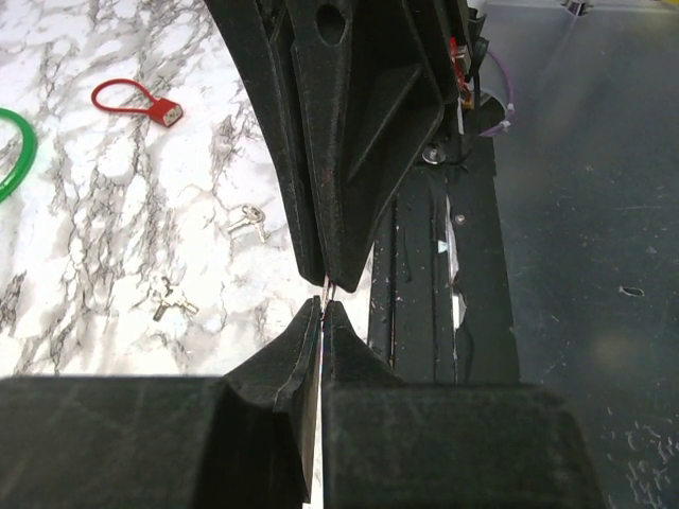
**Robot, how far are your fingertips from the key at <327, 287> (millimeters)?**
11 millimeters

